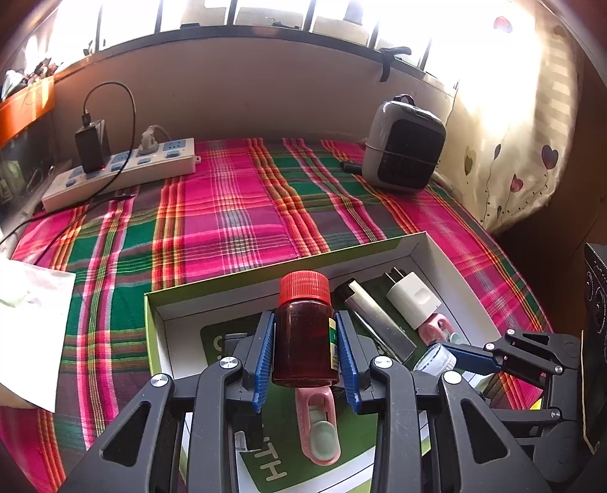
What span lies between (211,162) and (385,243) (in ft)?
0.85

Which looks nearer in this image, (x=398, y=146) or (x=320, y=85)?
(x=398, y=146)

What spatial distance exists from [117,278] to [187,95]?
1.164 ft

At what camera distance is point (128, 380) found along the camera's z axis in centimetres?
10.6

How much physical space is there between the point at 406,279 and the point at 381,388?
12.8cm

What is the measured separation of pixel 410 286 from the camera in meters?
0.18

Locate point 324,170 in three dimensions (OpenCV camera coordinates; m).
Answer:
(0.032, -0.130, 0.331)

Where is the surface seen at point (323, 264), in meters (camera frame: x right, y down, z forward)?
(0.015, 0.005, 0.169)

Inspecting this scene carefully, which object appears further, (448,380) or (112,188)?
(112,188)

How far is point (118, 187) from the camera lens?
224 mm

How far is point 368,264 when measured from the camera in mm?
196

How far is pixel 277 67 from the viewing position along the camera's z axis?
0.32 metres

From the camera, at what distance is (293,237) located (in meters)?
0.22

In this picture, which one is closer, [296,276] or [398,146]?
[296,276]

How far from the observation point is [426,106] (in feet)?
1.39

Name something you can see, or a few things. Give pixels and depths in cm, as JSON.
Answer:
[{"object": "plaid cloth", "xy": [235, 212], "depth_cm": 23.0}, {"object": "box", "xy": [151, 303], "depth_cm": 12.1}, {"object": "power strip", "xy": [147, 168], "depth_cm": 23.2}]

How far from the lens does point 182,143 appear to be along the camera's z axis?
0.27 m

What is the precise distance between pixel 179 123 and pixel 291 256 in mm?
362
